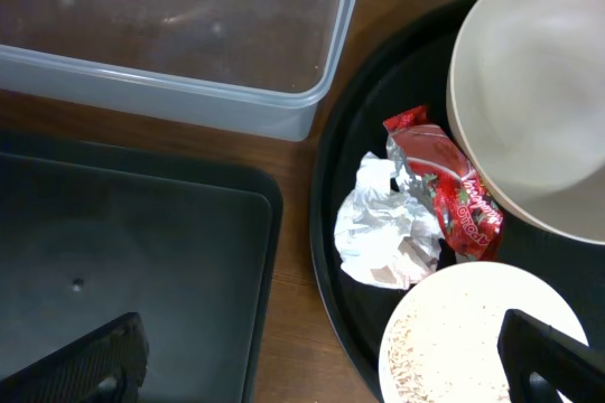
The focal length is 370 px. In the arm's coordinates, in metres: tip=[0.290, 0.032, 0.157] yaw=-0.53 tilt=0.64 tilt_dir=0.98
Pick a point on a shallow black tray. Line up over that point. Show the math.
Shallow black tray: pixel (599, 275)
Going straight down, the gripper lands at: (312, 291)
Offset right in the picture ≈ 0.215 m
Offset up in the picture ≈ 0.013 m
Picture right, in the arm's axes = (cos(yaw), sin(yaw)) = (cos(-0.53), sin(-0.53)) = (0.863, -0.506)
Picture up, in the arm's axes = (-sin(yaw), cos(yaw)) = (0.506, 0.863)
Move = offset right × picture right + offset up × picture up = 0.215 × (0.863, -0.506) + 0.013 × (0.506, 0.863) = (0.192, -0.098) m
Target = tip + move = (0.290, 0.032) + (0.192, -0.098) = (0.482, -0.066) m
Distance to move = √(0.192² + (-0.098)²) = 0.216 m
Lined up before moving (within 0.02 m)? 0.216 ≥ 0.02, so no
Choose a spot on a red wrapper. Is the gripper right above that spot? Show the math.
Red wrapper: pixel (467, 212)
Going straight down, the gripper lands at: (312, 291)
Offset right in the picture ≈ 0.101 m
Offset up in the picture ≈ 0.053 m
Picture right, in the arm's axes = (cos(yaw), sin(yaw)) = (cos(-0.53), sin(-0.53)) = (0.863, -0.506)
Picture up, in the arm's axes = (-sin(yaw), cos(yaw)) = (0.506, 0.863)
Move = offset right × picture right + offset up × picture up = 0.101 × (0.863, -0.506) + 0.053 × (0.506, 0.863) = (0.114, -0.005) m
Target = tip + move = (0.290, 0.032) + (0.114, -0.005) = (0.404, 0.027) m
Distance to move = √(0.114² + (-0.005)²) = 0.114 m
Lined up (within 0.02 m)? 0.114 ≥ 0.02, so no
